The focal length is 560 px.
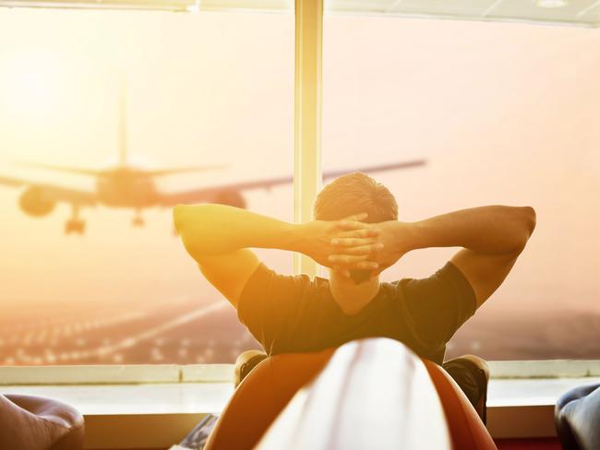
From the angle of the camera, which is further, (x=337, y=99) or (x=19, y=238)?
(x=19, y=238)

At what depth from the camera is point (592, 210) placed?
289 centimetres

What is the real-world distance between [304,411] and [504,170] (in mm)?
2694

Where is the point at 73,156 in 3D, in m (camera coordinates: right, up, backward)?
(-1.30, 0.39, -3.23)

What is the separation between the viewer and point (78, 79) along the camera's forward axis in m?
3.09

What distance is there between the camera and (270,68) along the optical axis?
295cm

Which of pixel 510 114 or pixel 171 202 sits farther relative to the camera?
pixel 171 202

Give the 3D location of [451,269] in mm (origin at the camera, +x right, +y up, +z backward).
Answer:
(330, -97, -1228)

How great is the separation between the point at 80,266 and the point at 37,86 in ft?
3.50

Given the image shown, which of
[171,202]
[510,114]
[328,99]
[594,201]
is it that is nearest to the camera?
[328,99]

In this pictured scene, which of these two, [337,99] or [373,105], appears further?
[373,105]

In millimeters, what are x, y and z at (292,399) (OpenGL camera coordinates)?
(-15, -323, -1044)

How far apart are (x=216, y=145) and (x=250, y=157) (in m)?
0.26

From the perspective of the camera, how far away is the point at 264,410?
3.46 ft

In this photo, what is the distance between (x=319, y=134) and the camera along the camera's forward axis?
2.22 m

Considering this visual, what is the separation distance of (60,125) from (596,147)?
283 centimetres

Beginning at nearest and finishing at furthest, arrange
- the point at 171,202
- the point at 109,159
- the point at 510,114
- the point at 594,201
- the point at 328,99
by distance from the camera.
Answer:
the point at 328,99 < the point at 594,201 < the point at 510,114 < the point at 109,159 < the point at 171,202

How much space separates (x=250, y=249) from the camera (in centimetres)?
130

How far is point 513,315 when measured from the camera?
144 inches

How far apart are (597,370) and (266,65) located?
2.25m

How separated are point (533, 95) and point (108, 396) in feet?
9.03

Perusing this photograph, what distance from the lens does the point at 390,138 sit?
310 centimetres

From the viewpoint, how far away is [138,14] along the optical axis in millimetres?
2574
